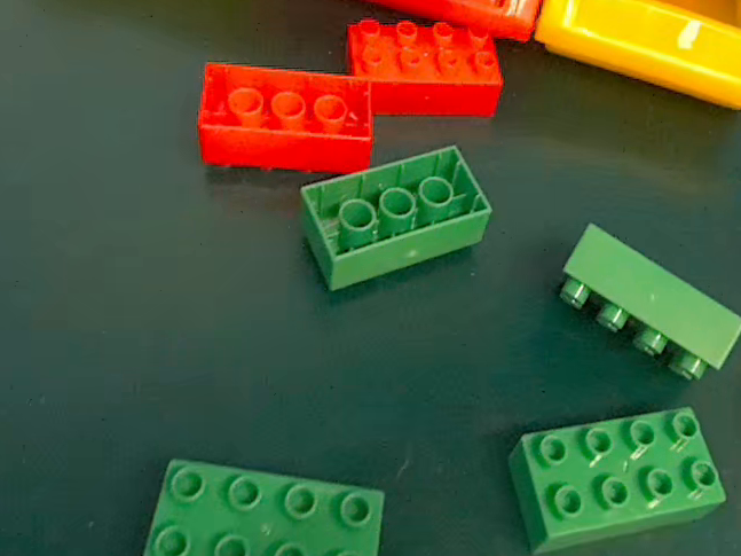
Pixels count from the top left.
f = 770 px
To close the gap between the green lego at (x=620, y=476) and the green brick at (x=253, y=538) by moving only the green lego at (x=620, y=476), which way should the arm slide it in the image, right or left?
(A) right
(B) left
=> B
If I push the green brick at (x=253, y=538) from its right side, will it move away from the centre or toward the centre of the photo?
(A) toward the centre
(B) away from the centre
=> B
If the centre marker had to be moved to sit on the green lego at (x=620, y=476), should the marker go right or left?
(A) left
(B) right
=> B
